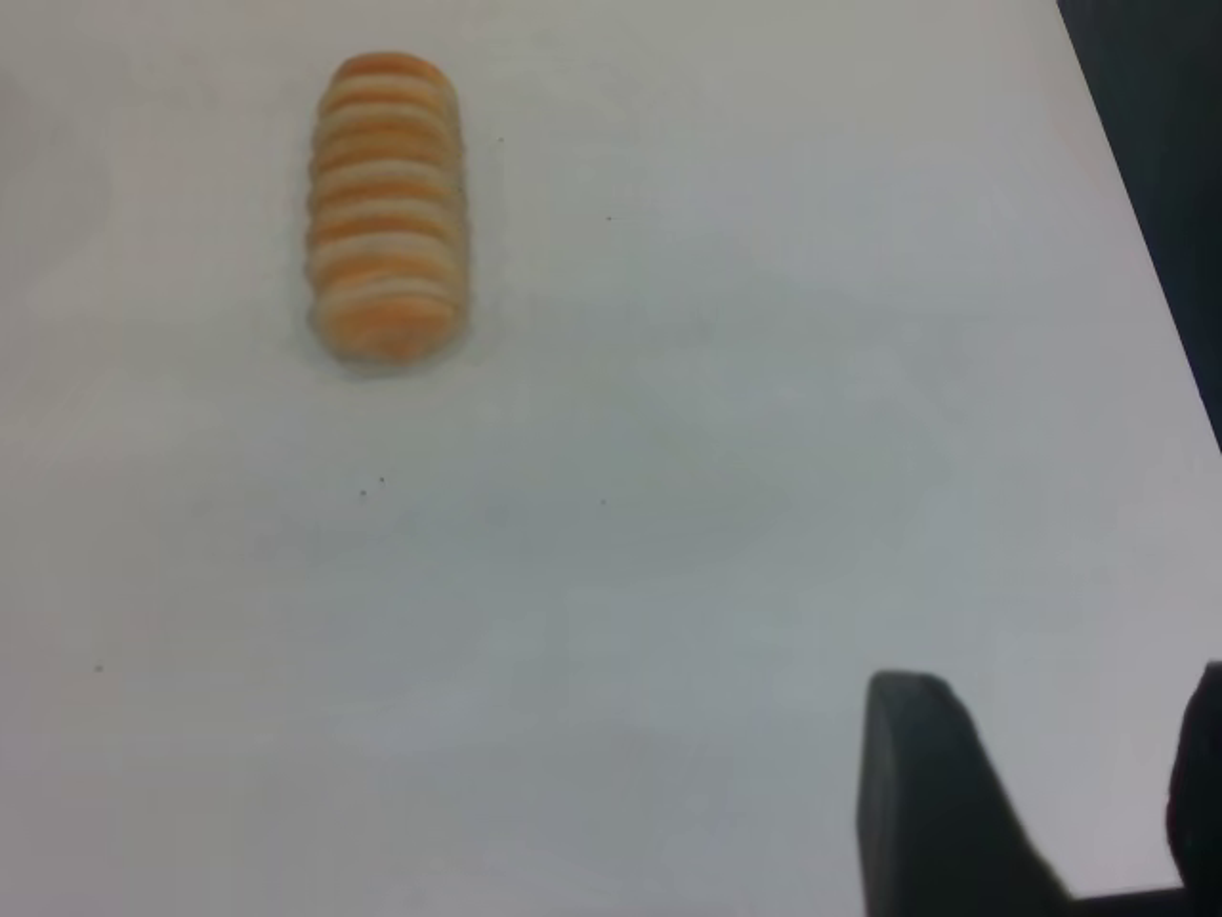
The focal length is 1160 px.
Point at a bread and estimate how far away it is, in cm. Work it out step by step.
Pixel: (388, 195)
Opposite edges: (310, 208), (464, 208)
Span in pixels = 464 - 310 = 154 px
True span: about 6.2 cm
Depth = focal length * true span / span in pixels = 1160 * 6.2 / 154 = 46.7 cm
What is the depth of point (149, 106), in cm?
53.6
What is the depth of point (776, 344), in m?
0.50
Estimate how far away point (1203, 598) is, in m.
0.46
